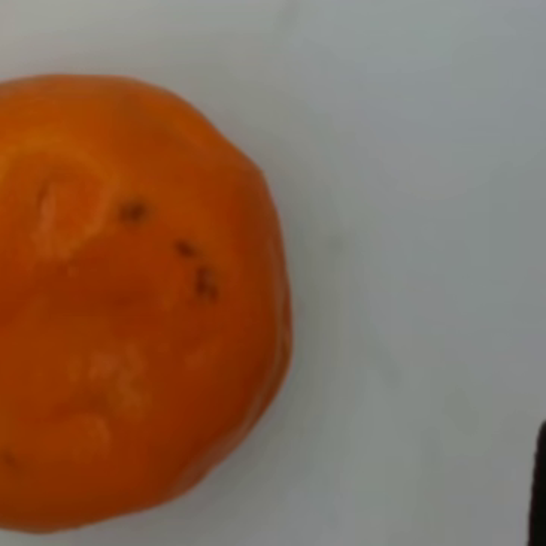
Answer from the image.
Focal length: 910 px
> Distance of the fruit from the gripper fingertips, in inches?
1.1 in
